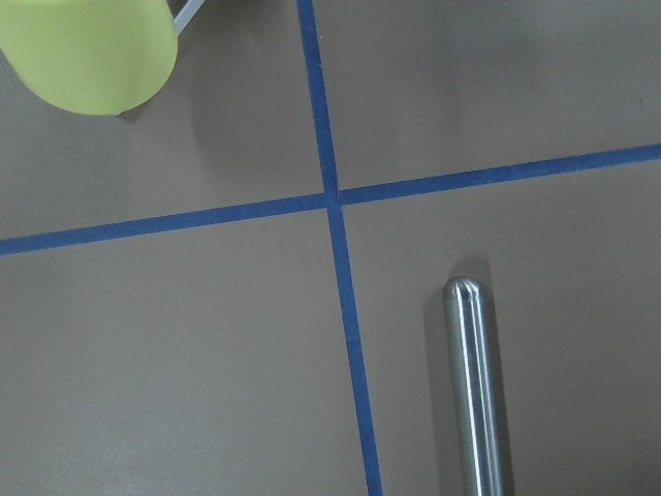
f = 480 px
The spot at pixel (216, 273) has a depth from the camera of 31.5 centimeters.
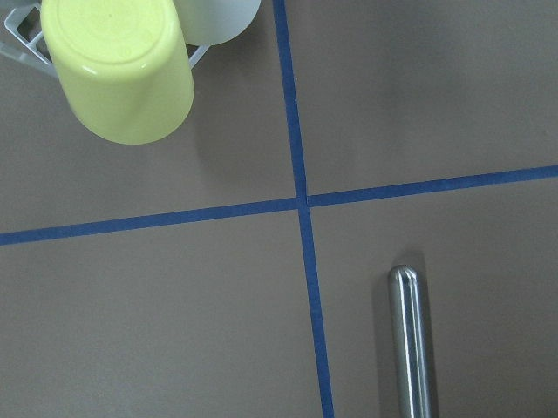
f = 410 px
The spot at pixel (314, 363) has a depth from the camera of 34.7 centimeters.
